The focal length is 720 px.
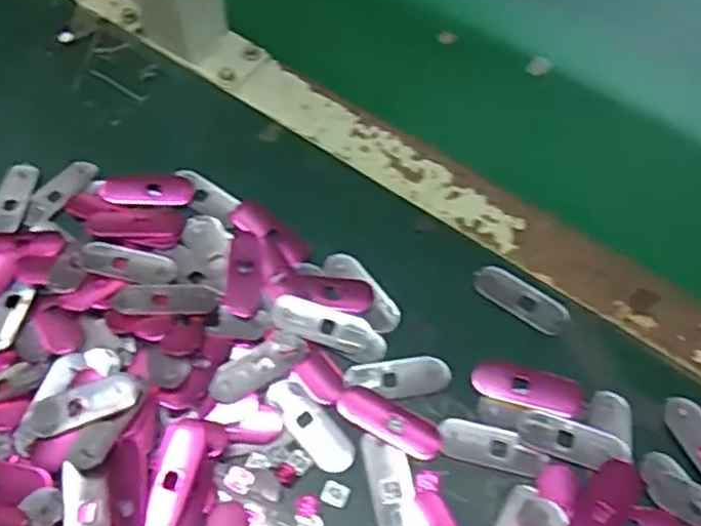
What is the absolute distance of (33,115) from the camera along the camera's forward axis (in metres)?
0.434

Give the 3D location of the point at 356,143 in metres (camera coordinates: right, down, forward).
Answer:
(0.003, -0.069, 0.429)

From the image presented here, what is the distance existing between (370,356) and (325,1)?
332 millimetres

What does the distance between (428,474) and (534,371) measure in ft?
0.239

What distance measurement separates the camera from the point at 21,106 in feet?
1.435

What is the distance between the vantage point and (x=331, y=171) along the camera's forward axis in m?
0.417

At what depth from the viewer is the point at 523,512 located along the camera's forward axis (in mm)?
314

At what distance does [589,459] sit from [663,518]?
0.038m

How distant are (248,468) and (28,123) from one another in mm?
256

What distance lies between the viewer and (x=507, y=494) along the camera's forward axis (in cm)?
32.1

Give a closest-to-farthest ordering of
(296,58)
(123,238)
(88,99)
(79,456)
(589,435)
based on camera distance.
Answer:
(79,456)
(589,435)
(123,238)
(88,99)
(296,58)

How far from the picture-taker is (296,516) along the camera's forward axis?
31.0cm

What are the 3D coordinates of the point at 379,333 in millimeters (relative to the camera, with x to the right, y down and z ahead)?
(14, 36, 358)

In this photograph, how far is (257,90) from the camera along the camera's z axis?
0.448 meters

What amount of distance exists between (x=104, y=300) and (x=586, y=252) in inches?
9.92

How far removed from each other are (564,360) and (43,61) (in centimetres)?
36.0

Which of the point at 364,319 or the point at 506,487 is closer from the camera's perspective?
the point at 506,487

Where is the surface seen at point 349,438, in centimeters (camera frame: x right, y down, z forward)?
(0.0, 8.1, 32.8)

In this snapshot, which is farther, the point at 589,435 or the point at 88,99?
the point at 88,99

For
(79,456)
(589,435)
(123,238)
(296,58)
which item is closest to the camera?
(79,456)

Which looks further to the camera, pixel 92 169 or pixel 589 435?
pixel 92 169

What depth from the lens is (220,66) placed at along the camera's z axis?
0.455 metres

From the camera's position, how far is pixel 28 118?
432 mm
